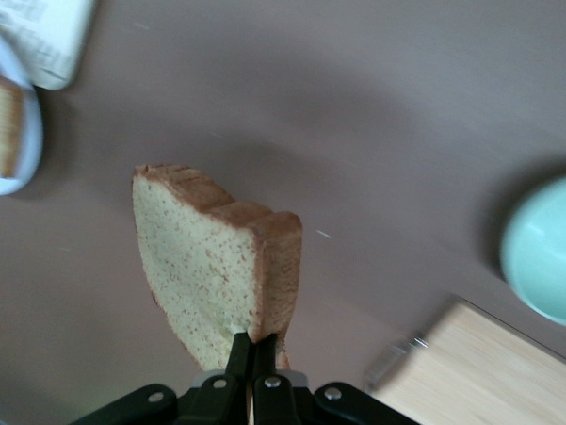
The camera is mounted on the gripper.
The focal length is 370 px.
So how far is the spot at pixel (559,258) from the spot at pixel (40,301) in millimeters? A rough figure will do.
674 mm

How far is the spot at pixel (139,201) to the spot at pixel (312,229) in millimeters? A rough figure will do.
226 mm

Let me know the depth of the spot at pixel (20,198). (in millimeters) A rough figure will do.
501 mm

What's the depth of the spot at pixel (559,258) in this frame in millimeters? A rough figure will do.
334 mm

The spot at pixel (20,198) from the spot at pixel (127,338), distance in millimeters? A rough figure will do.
249 mm

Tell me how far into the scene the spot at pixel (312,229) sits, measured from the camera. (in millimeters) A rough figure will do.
402 mm

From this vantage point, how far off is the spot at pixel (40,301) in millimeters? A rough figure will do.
552 mm

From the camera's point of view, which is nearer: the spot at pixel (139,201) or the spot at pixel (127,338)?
the spot at pixel (139,201)

